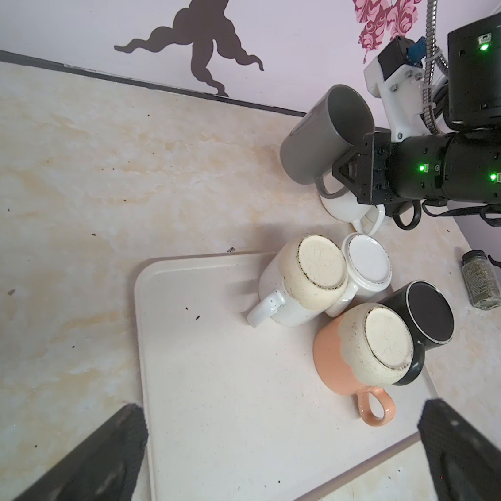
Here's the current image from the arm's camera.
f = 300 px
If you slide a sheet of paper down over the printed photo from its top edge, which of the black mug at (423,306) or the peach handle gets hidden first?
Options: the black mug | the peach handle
the black mug
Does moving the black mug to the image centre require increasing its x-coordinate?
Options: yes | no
no
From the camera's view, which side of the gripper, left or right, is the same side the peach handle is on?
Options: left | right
right
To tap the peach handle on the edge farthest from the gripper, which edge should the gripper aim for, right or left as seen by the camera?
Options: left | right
right
